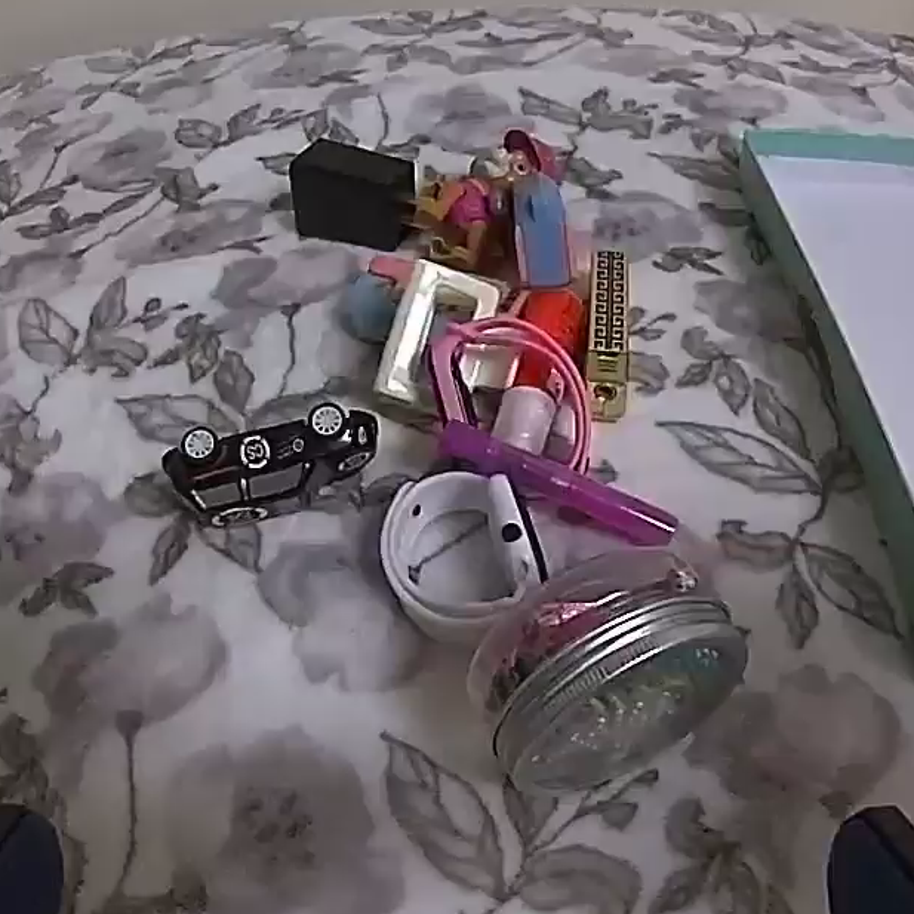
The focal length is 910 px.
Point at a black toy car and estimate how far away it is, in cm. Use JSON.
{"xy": [274, 462], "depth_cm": 29.2}
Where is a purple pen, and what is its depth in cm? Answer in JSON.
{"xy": [563, 485], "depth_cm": 28.2}
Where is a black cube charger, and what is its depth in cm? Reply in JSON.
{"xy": [351, 191], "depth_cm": 37.9}
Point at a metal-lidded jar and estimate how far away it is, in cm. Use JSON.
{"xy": [615, 685], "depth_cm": 20.8}
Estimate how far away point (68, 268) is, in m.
0.416
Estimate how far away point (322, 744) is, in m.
0.260
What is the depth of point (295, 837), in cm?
24.3
